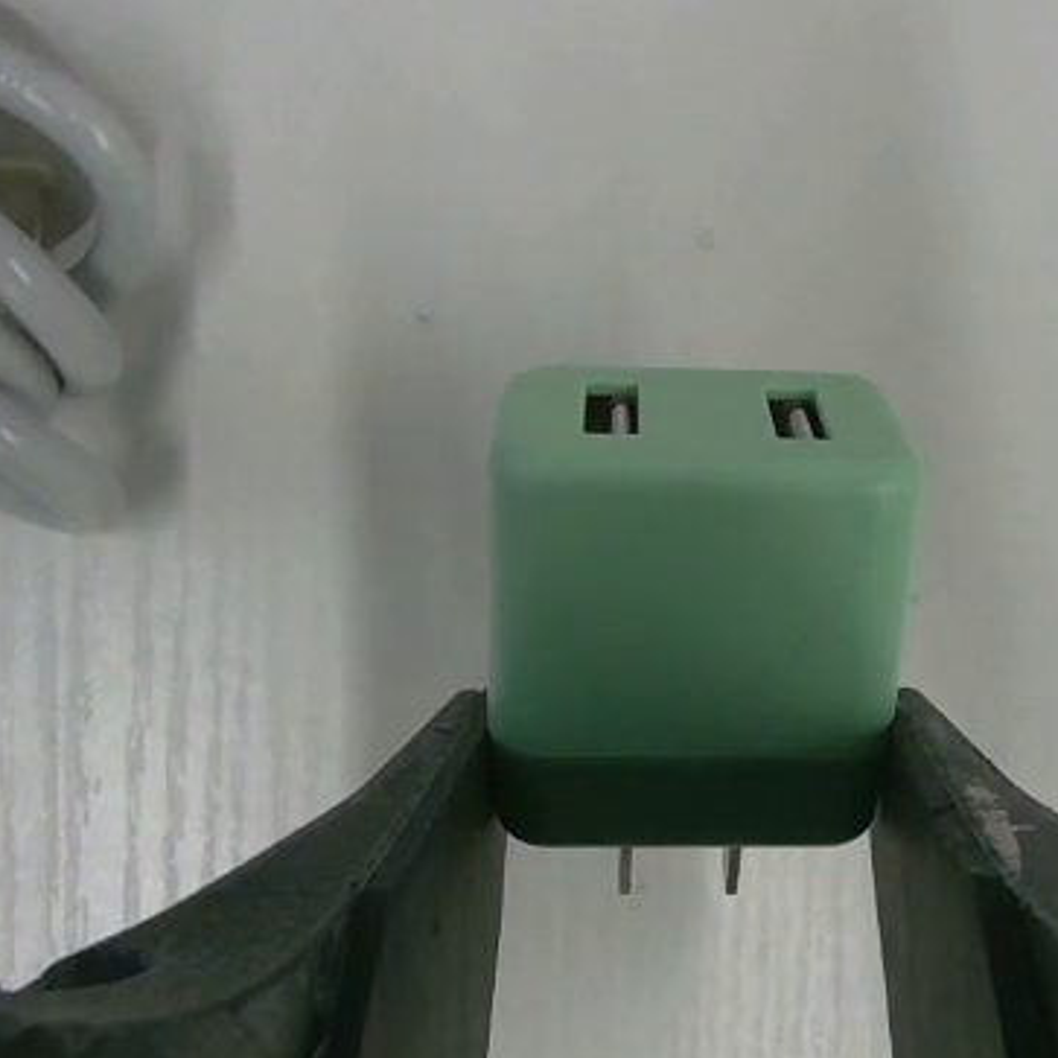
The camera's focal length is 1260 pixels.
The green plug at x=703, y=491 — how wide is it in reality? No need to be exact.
About 0.04 m
